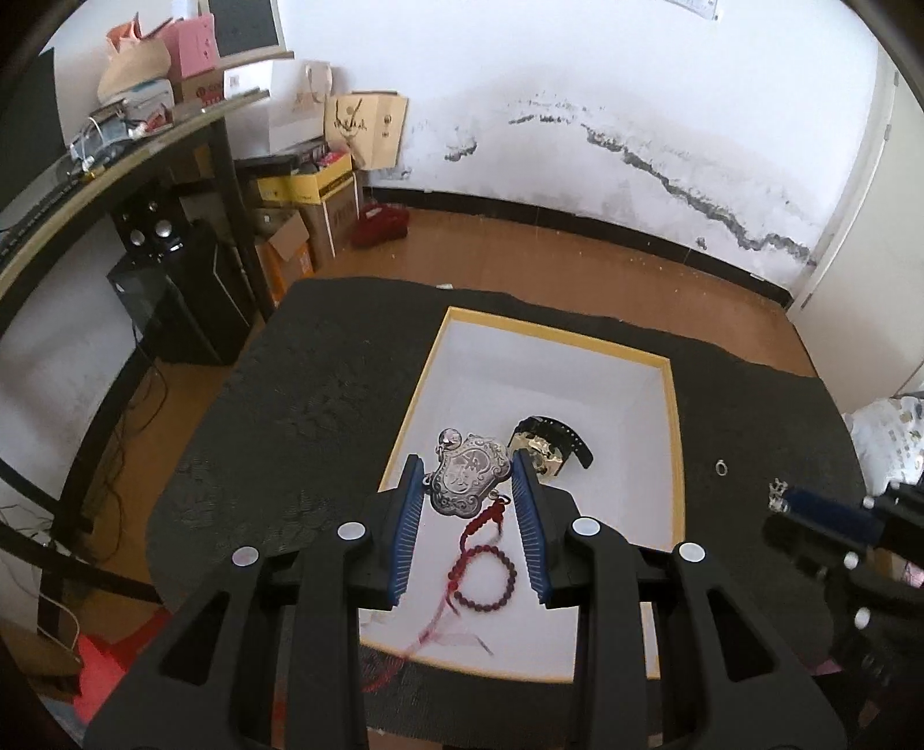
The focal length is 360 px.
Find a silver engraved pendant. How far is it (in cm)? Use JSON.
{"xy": [473, 467], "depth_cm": 11.8}
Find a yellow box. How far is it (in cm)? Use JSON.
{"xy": [296, 188], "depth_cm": 99.0}
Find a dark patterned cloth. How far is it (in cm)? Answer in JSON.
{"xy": [300, 431], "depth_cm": 37.2}
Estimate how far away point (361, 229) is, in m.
1.330
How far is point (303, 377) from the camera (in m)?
0.416
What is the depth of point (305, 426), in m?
0.377
